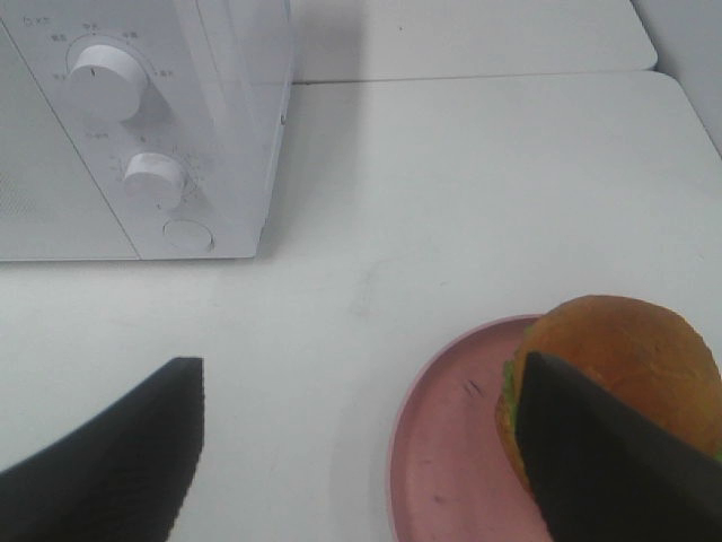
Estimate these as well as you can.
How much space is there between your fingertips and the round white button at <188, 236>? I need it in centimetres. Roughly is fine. approximately 32 centimetres
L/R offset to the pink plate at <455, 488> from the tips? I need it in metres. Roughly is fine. right: 0.06 metres
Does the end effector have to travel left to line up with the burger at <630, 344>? no
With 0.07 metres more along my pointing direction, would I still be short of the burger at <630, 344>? yes
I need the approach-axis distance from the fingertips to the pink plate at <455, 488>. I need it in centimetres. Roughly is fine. approximately 16 centimetres
